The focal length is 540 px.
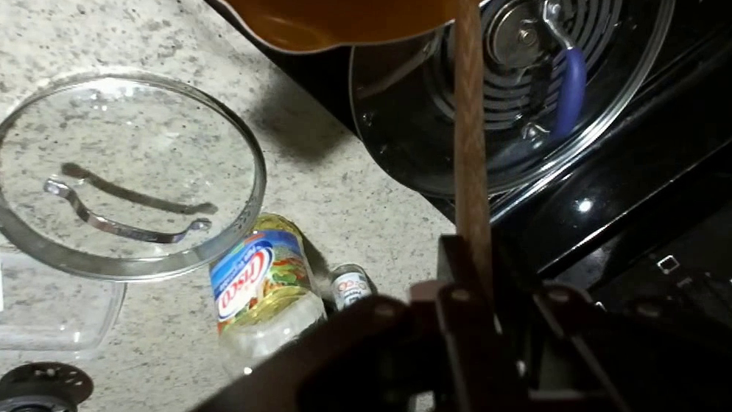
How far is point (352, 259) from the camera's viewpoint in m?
0.66

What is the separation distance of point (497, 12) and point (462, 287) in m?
0.36

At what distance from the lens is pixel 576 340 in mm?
102

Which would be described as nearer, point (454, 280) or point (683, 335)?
point (683, 335)

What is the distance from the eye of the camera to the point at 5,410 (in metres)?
0.58

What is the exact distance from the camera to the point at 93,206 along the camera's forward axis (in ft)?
1.67

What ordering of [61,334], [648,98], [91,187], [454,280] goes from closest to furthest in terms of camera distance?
[454,280], [91,187], [648,98], [61,334]

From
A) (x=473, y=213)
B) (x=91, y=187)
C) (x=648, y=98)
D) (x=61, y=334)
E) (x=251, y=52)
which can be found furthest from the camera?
(x=61, y=334)

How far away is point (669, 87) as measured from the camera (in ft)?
1.76

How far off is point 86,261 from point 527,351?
515 mm

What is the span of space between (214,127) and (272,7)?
23.9 cm

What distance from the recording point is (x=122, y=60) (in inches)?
16.91

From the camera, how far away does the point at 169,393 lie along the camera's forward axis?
738 millimetres

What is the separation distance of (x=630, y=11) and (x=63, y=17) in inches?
18.18

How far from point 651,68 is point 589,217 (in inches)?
6.16

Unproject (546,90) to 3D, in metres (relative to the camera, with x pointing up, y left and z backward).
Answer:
(0.106, -0.166, -0.493)

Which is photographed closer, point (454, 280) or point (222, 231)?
point (454, 280)

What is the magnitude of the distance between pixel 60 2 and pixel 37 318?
0.35m

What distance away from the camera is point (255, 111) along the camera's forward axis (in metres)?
0.49

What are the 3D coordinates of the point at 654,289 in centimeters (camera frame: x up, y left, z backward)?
(-7.2, -24.8, -45.9)

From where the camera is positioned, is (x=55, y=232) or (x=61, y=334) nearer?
(x=55, y=232)

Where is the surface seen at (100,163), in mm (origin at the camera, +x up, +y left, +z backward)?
(37, 233, -481)

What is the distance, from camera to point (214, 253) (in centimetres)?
55.9
